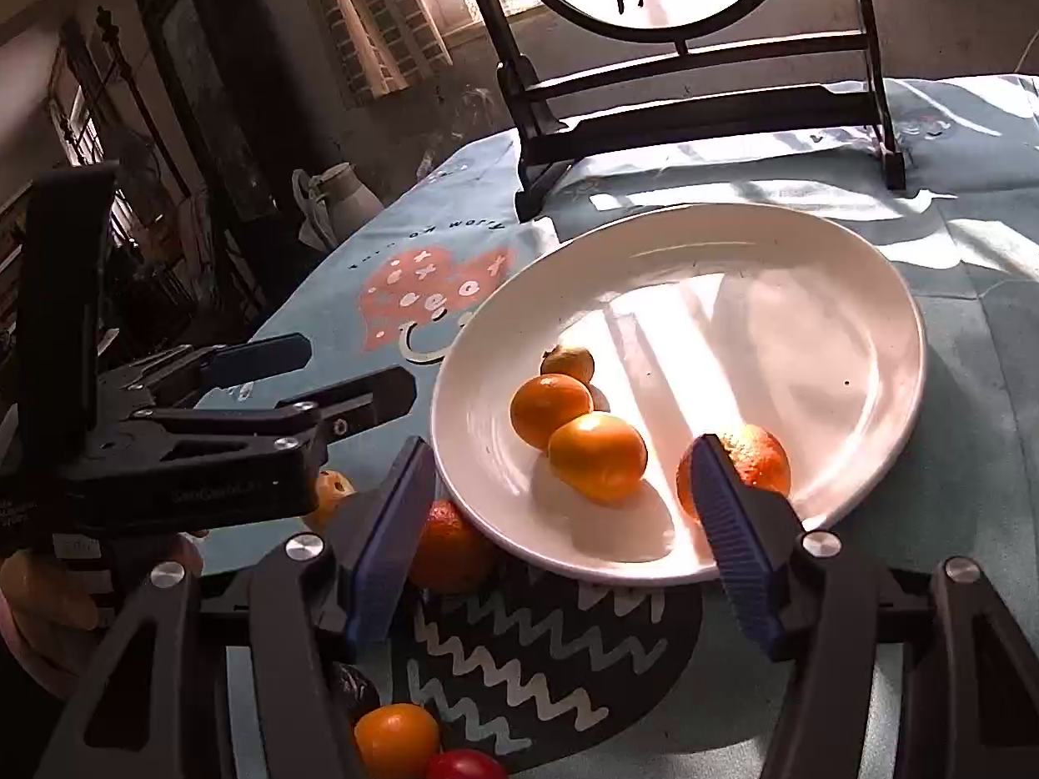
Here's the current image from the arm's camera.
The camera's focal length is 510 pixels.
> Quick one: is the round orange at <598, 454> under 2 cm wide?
No
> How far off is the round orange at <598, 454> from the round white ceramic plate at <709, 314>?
12.8 cm
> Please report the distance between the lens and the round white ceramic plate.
29.5 cm
